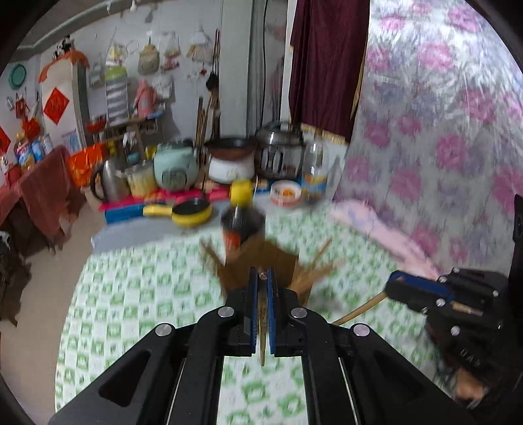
<question>If a robot cleared objects in order of distance from the camera, nearest first, would the yellow cap seen at (240, 188) be cleared before the kettle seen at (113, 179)?</question>
<answer>yes</answer>
<question>Assuming the yellow cap seen at (240, 188) and the rice cooker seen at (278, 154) were identical in real size, which would cover more pixels, the rice cooker or the yellow cap seen at (240, 188)?</question>
<answer>the yellow cap</answer>
<question>Reading the image from its right edge, does the rice cooker come later than the kettle?</question>
<answer>no</answer>
<question>Suppose the rice cooker leans over sideways onto the kettle. Which side of the rice cooker should be propped, right or left, camera's view?</question>
<answer>left</answer>
